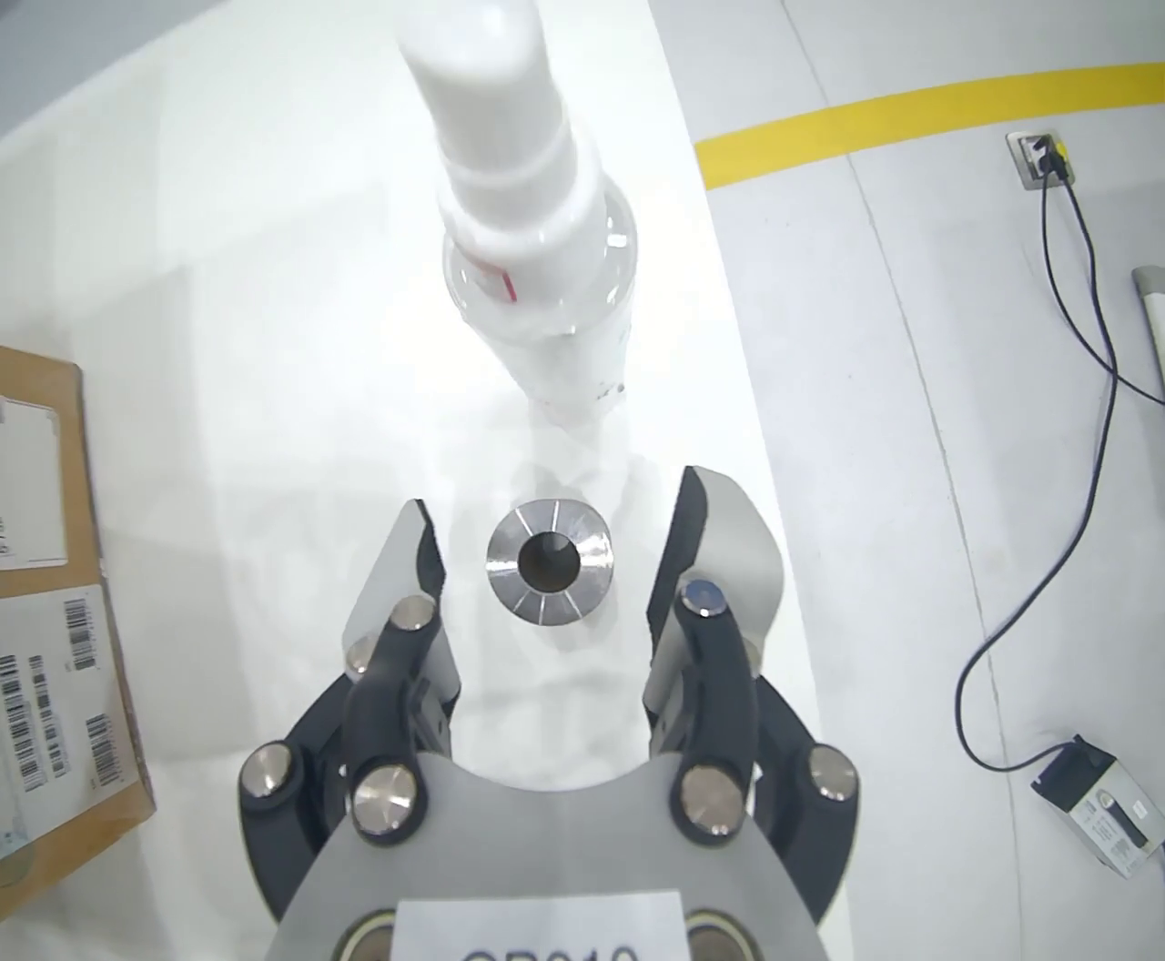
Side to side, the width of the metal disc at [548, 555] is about 3.7 centimetres.
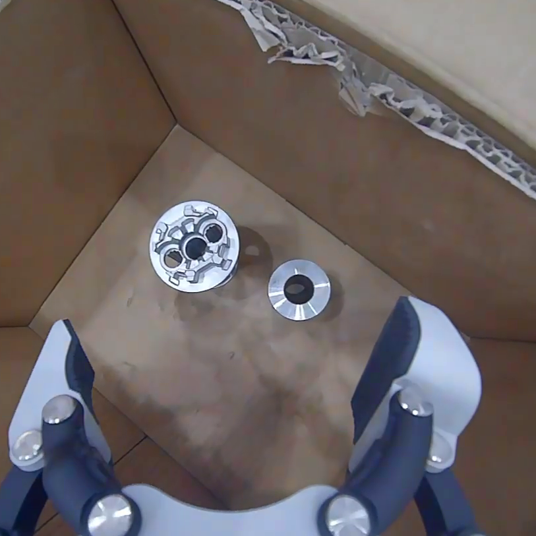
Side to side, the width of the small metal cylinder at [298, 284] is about 3.9 centimetres.
